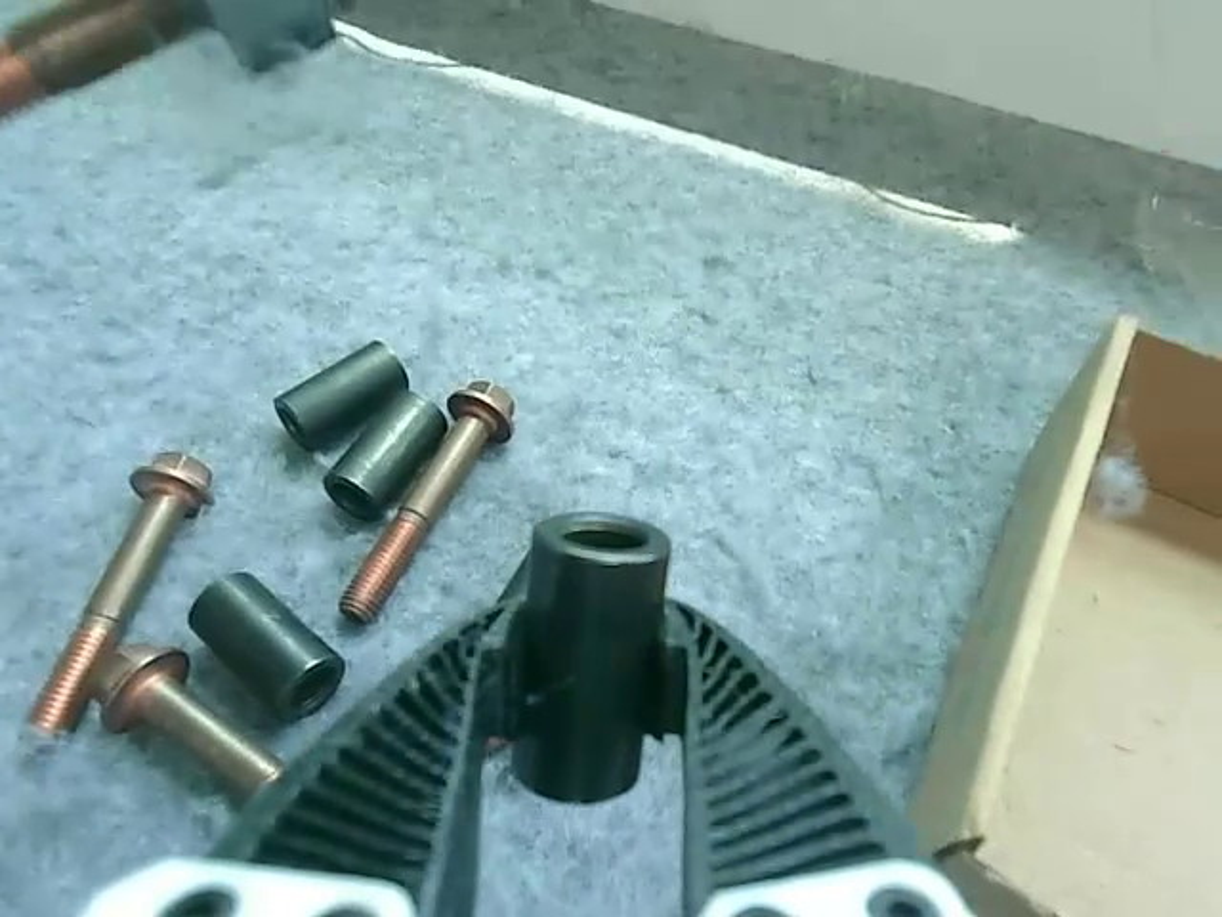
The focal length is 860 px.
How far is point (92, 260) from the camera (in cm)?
29.2
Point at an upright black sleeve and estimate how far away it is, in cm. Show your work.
Pixel: (587, 660)
Edges: (575, 803), (596, 512)
Size in the image = √((596 − 575)² + (803 − 512)²) = 292 px
Real size ≈ 3.9 cm
Depth = focal length × real size / size in the image = 860 × 3.9 / 292 = 11.5 cm
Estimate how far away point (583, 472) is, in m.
0.246
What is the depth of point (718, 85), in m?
0.401
